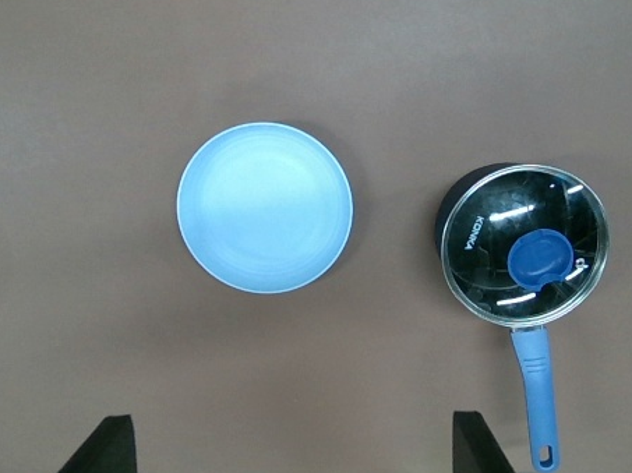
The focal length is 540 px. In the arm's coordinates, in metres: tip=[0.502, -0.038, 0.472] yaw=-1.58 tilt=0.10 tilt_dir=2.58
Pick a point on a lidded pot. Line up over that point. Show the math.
Lidded pot: at (525, 247)
Going straight down, the gripper lands at: (337, 197)
Gap right in the image ≈ 0.177 m
Gap up in the image ≈ -0.030 m
Image right, in the arm's axes = (cos(yaw), sin(yaw)) = (cos(-1.58), sin(-1.58)) = (-0.009, -1.000)
Image up, in the arm's axes = (-sin(yaw), cos(yaw)) = (1.000, -0.009)
Move = gap right × image right + gap up × image up = 0.177 × (-0.009, -1.000) + (-0.030) × (1.000, -0.009) = (-0.032, -0.177) m
Target = tip + move = (0.502, -0.038) + (-0.032, -0.177) = (0.470, -0.215) m
Distance to move = √((-0.032)² + (-0.177)²) = 0.180 m
Already lined up (within 0.02 m)? 0.180 ≥ 0.02, so no
